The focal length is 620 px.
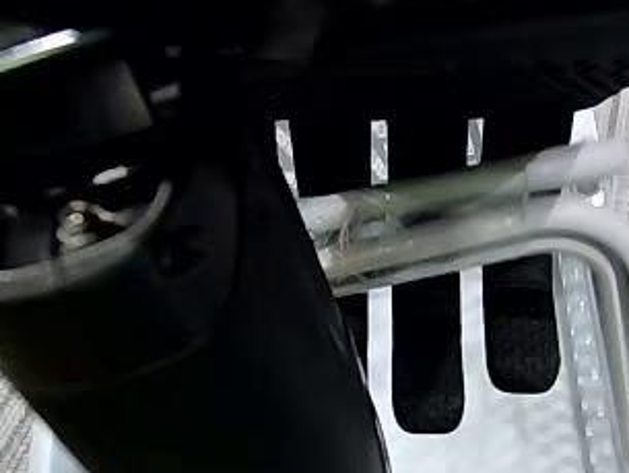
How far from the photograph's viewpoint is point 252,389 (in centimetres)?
6.2

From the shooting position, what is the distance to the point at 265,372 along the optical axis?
0.063 meters

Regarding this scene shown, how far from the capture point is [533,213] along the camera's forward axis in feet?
0.321

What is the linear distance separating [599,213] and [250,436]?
0.074 metres

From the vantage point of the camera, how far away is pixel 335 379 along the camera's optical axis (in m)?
0.070

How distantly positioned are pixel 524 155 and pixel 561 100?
0.83 inches

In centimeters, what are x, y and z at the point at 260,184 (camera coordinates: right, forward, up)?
(-0.5, 6.3, 0.5)

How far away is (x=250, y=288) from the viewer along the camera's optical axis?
0.060 meters

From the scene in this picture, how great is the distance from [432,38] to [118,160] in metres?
0.031

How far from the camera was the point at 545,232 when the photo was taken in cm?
9.9

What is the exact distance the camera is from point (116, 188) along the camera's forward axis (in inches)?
2.39

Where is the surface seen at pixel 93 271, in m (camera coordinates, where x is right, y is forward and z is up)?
(-0.018, 0.054, -0.003)

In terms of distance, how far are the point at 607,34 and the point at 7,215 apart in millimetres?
58

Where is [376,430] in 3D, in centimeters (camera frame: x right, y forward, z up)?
(0.8, 8.1, -2.6)

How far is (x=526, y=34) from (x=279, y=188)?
0.091ft

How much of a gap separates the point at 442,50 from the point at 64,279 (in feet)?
0.125

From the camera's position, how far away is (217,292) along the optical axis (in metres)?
0.057

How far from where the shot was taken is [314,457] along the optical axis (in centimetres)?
7.0
